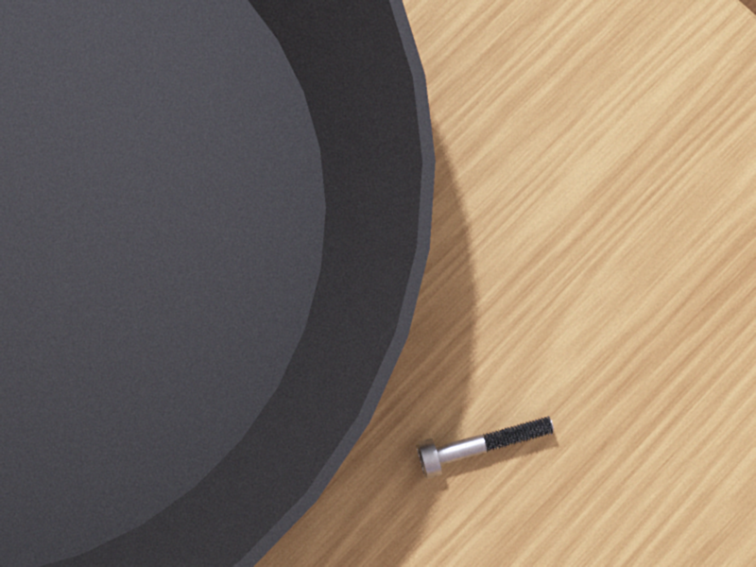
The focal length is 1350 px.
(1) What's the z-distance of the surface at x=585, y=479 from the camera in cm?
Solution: ~34.2 centimeters
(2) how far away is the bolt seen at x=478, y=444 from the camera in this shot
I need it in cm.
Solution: ~33.7 centimeters
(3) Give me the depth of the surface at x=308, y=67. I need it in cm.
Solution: ~35.4 centimeters
